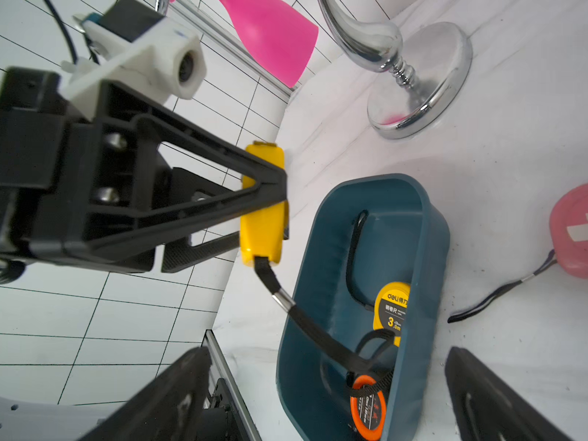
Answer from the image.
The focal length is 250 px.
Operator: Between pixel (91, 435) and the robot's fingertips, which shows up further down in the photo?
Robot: pixel (91, 435)
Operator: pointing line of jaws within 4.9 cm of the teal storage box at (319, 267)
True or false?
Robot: false
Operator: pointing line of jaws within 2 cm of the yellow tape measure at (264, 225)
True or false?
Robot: false
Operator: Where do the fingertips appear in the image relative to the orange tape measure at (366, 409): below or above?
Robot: above
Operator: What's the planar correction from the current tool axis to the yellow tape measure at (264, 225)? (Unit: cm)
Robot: left: 3.5 cm, up: 2.8 cm
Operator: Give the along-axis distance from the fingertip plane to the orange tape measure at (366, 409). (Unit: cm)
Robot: 6.5 cm
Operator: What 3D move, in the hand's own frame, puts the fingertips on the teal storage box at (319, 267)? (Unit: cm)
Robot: left: 1.3 cm, down: 10.6 cm, forward: 19.9 cm
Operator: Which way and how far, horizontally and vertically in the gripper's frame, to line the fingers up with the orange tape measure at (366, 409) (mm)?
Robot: right: 33 mm, down: 150 mm
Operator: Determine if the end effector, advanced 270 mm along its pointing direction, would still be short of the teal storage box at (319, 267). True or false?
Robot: false
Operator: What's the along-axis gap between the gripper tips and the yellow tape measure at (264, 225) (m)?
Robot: 0.053 m
